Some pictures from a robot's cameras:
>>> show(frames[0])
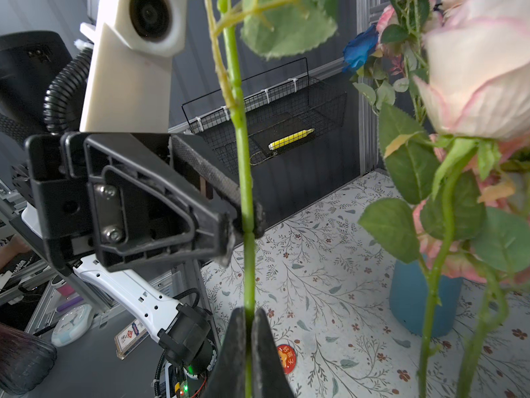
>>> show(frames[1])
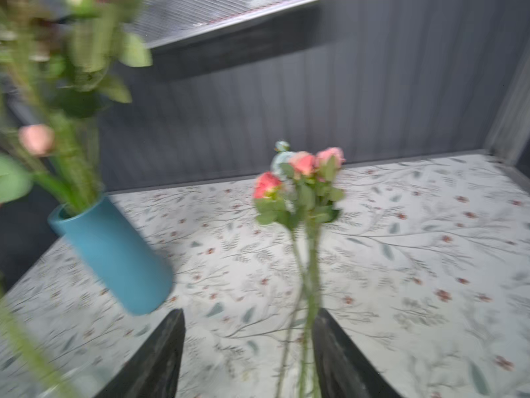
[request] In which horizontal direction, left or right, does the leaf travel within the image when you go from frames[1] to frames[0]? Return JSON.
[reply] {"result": "right"}
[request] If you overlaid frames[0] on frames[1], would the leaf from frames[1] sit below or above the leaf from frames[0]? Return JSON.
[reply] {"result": "above"}
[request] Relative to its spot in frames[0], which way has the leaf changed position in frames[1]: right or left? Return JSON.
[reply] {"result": "left"}
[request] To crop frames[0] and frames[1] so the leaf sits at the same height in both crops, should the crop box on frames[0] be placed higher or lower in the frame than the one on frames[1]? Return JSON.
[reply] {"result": "lower"}
